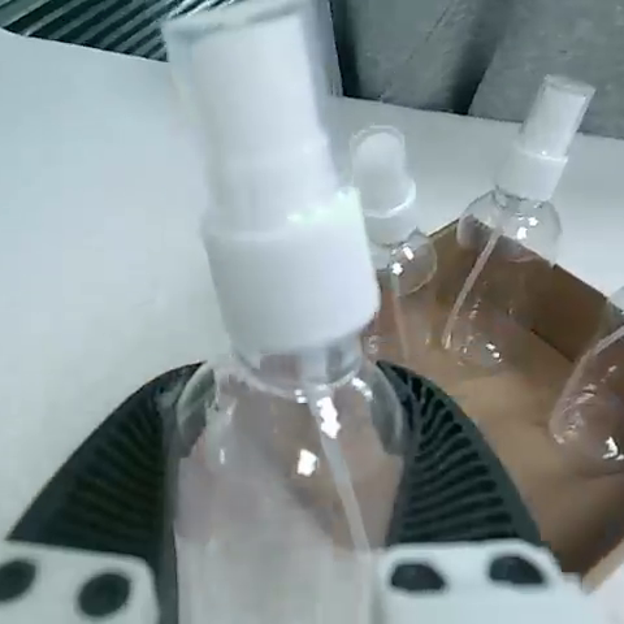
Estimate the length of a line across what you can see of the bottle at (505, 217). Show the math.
True size ≈ 3.9 cm
Opposite edges: (466, 209), (560, 230)
Apparent size = √((560 - 466)² + (230 - 209)²) = 96 px
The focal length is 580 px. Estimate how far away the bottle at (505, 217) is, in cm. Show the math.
Distance from the camera = focal length · true size / apparent size = 580 · 3.9 / 96 = 23.6 cm
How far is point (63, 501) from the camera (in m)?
0.089
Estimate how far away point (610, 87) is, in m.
0.375
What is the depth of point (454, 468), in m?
0.100
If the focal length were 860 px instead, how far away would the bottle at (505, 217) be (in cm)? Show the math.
Distance from the camera = focal length · true size / apparent size = 860 · 3.9 / 96 = 34.9 cm
